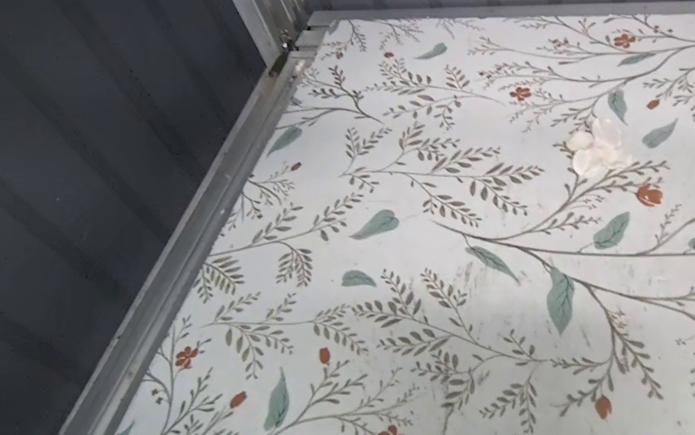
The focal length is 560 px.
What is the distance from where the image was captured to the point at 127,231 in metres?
0.446

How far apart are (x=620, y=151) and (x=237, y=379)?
0.877 ft

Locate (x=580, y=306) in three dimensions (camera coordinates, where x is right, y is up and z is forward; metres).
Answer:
(0.128, -0.046, 0.284)

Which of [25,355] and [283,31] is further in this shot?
[283,31]

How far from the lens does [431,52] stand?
460mm

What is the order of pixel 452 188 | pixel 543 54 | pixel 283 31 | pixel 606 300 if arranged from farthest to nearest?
pixel 283 31, pixel 543 54, pixel 452 188, pixel 606 300

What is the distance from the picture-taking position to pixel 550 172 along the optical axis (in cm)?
34.5

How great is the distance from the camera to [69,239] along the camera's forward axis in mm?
412

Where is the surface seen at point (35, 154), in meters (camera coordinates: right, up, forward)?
(-0.177, 0.034, 0.396)

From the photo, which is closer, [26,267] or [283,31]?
[26,267]

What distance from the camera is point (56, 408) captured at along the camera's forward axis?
403mm

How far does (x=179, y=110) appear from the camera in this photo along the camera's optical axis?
1.585 feet

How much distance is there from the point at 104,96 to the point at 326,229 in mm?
174

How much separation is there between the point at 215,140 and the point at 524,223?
0.288 m

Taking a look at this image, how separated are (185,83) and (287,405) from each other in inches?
10.78

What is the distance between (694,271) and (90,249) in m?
0.384

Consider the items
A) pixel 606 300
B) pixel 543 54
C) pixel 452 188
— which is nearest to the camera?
pixel 606 300

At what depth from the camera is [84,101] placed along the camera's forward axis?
42.2 centimetres

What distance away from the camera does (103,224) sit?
0.433 metres

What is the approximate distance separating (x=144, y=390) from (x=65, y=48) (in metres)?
0.207

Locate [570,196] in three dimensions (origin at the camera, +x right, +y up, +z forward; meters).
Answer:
(0.140, 0.012, 0.328)

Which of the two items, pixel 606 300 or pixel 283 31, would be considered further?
pixel 283 31

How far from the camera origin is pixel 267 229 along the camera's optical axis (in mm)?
398
